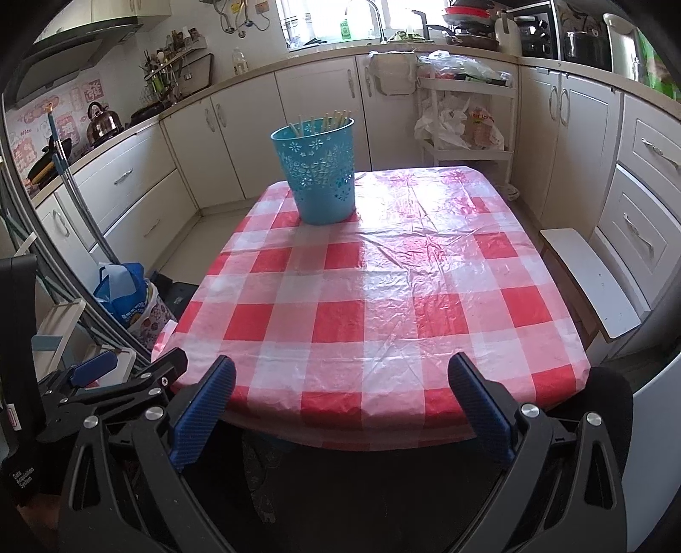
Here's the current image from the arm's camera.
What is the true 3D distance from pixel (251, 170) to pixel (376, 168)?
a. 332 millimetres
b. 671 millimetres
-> b
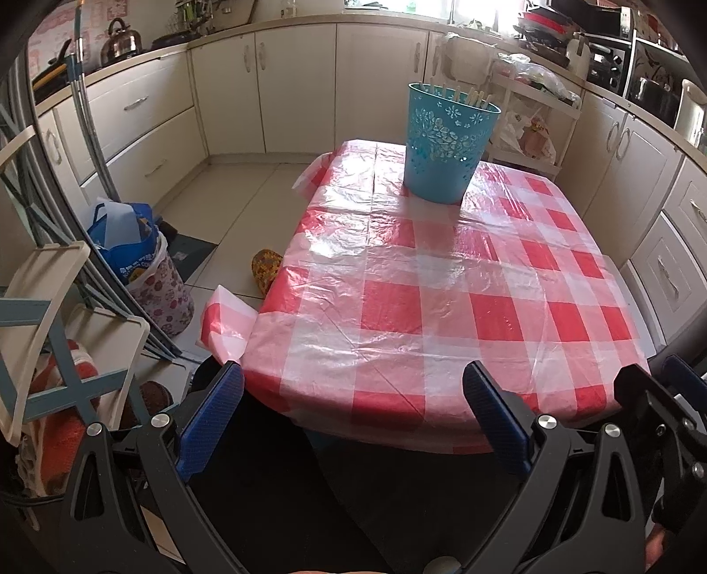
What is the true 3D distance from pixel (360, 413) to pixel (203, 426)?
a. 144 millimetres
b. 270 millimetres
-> a
